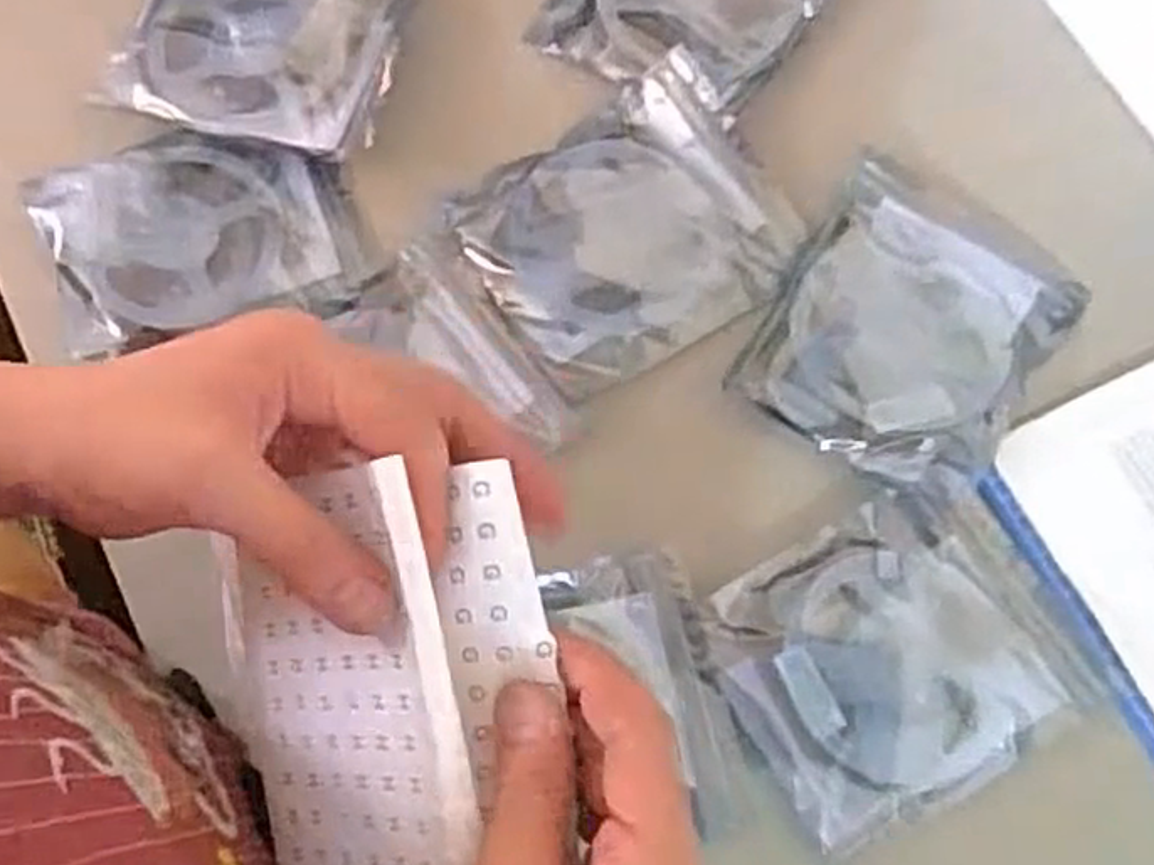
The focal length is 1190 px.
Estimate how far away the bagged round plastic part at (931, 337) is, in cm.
55.0
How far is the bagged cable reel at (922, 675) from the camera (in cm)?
51.1
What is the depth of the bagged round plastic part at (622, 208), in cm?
56.6
